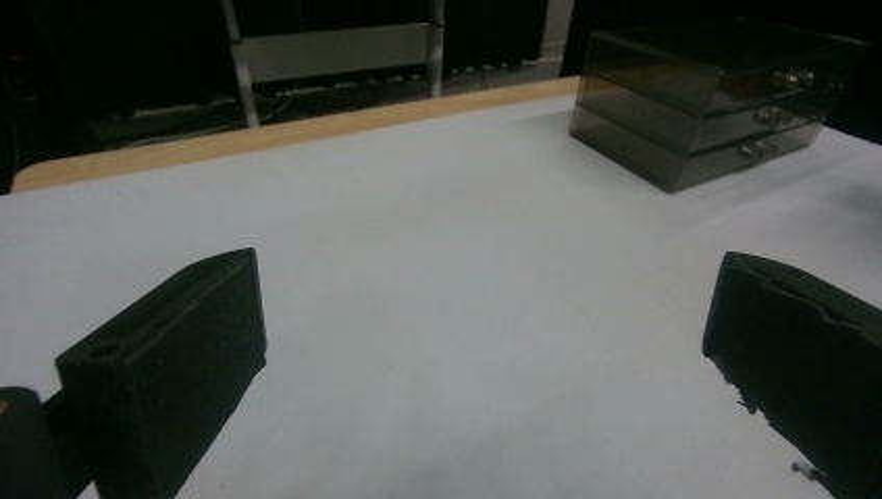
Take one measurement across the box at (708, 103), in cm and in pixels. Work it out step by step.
True size: about 27.2 cm
Endpoints: (573, 117), (846, 89)
Size in the image = sqrt((846 - 573)^2 + (117 - 89)^2) = 274 px
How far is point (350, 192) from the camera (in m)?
0.368
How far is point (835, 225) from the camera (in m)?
0.367
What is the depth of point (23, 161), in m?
1.100
